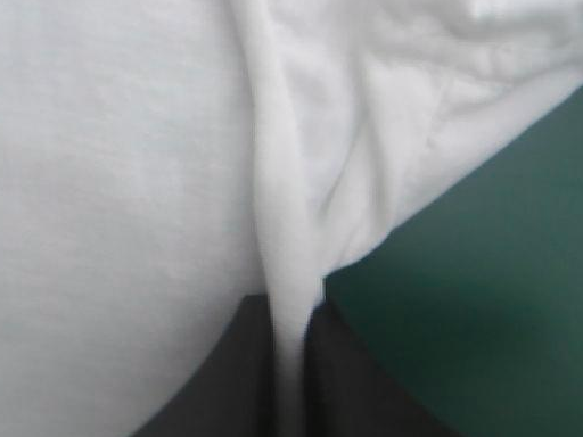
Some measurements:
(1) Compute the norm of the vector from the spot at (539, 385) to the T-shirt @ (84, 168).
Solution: 0.100 m
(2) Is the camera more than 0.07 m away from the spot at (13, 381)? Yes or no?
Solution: yes
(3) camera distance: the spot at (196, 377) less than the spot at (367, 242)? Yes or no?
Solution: yes
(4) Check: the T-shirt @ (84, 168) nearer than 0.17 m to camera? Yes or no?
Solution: yes
